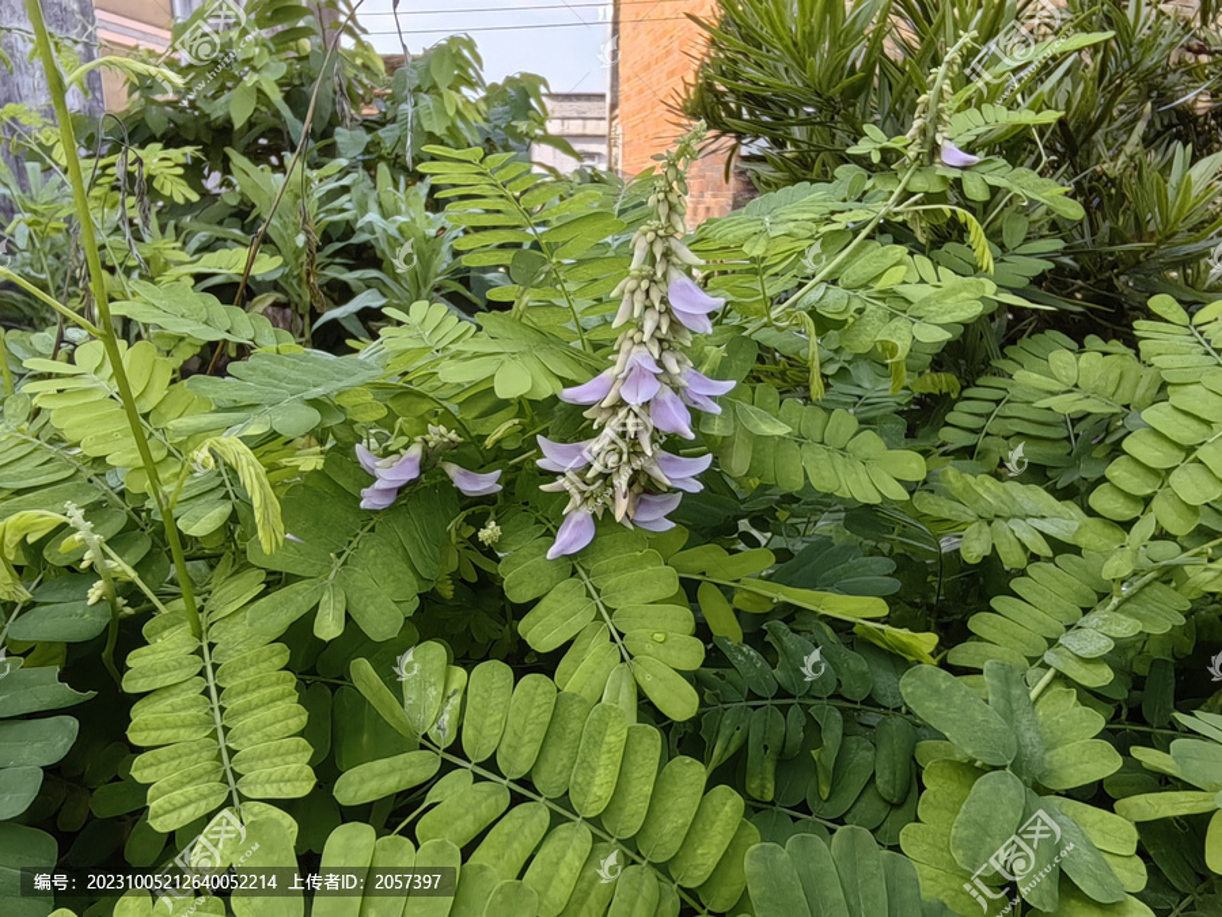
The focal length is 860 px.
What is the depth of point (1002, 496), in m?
0.40
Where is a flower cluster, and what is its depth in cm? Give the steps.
Location: (642, 389)
Edges: (581, 548), (691, 144)
Span in the image = sqrt((691 - 581)^2 + (548 - 144)^2) = 419 px
Actual span: about 16.0 cm
Depth = focal length * actual span / span in the image = 860 * 16.0 / 419 = 32.8 cm
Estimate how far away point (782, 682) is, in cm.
35.9
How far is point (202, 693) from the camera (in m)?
0.33
